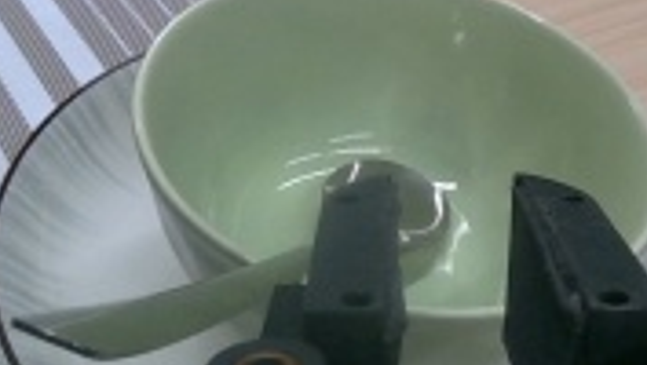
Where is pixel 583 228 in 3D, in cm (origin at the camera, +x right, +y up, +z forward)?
(3.0, -0.5, 9.0)

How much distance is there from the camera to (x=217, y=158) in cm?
20.8

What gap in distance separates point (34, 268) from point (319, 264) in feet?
0.447

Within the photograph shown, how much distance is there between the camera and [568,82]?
21.3cm

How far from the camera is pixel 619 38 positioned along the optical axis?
1.189ft

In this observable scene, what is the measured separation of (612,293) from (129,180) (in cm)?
18.3

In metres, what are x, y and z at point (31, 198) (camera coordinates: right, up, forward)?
(-0.075, -0.004, 0.211)

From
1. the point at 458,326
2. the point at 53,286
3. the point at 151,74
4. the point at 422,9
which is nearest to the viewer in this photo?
the point at 458,326

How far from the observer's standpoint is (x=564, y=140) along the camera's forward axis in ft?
0.698

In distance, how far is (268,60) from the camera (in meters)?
0.217

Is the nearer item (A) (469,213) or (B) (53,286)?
(B) (53,286)

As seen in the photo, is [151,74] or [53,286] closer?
[151,74]

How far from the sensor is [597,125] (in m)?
0.204

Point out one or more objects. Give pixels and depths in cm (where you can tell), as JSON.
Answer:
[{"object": "spoon", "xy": [155, 312]}, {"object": "small plate", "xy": [63, 250], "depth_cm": 21.3}, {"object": "bowl", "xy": [590, 122], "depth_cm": 20.6}]

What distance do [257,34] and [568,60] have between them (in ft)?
0.277

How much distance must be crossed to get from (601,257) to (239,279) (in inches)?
2.89

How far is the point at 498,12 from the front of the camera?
222mm

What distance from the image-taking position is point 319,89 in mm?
231
